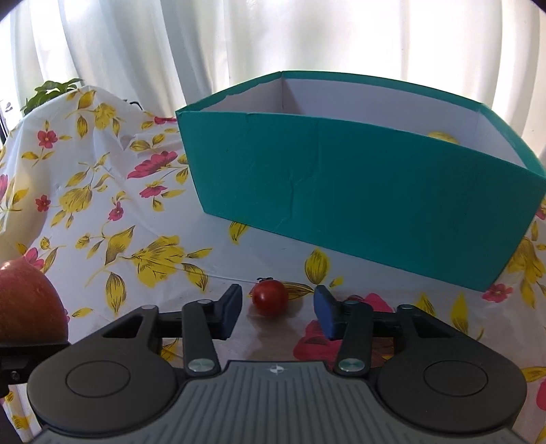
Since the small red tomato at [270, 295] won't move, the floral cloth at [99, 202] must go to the right in the image to meet it.
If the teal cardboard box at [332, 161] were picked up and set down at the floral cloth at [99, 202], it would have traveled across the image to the left.
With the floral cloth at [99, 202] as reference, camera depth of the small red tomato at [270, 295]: closer.
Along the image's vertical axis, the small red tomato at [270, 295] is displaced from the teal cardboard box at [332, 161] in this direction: down.
